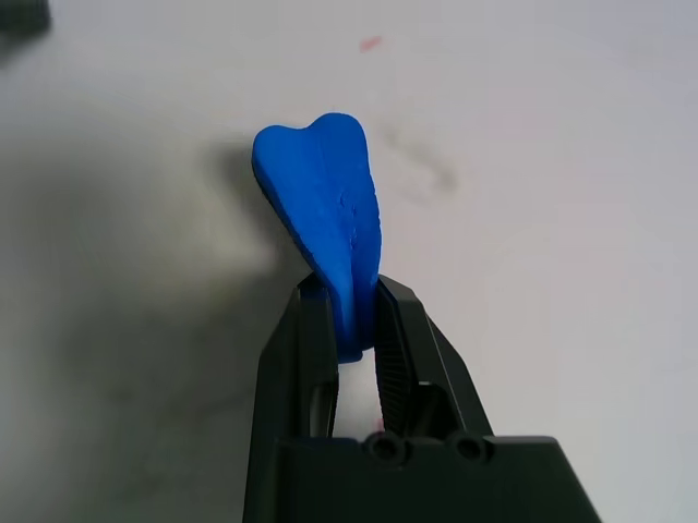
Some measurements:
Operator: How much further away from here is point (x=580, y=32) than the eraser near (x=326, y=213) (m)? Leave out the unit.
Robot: 0.072
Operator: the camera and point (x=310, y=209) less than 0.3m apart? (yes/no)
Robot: Yes.
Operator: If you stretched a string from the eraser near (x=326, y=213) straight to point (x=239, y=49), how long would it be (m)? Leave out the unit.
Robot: 0.085
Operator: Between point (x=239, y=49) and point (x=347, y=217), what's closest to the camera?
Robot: point (x=347, y=217)
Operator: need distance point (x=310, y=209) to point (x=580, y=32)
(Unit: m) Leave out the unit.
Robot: 0.168
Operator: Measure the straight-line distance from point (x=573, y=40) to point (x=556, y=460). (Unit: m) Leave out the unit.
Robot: 0.199
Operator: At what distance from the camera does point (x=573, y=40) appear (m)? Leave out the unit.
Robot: 0.195
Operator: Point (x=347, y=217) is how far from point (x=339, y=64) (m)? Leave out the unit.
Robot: 0.078
